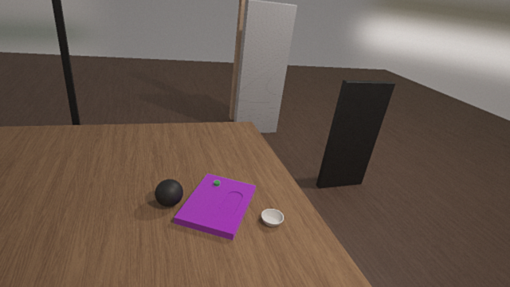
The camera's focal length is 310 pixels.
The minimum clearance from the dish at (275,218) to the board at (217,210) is 4.1 centimetres.
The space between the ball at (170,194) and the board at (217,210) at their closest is 1.2 centimetres.
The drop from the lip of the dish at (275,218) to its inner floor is 1.4 centimetres.
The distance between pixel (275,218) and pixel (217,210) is 14.2 centimetres.
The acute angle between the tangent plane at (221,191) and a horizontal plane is 0 deg.
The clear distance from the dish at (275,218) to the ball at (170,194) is 19.6 centimetres.
